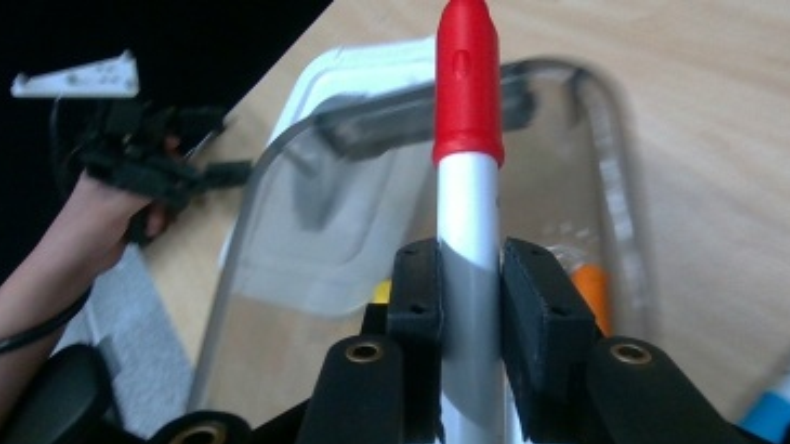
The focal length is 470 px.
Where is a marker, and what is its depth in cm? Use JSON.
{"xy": [466, 118], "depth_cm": 11.3}
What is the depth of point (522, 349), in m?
0.084
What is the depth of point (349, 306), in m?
0.318
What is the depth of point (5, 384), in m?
0.407
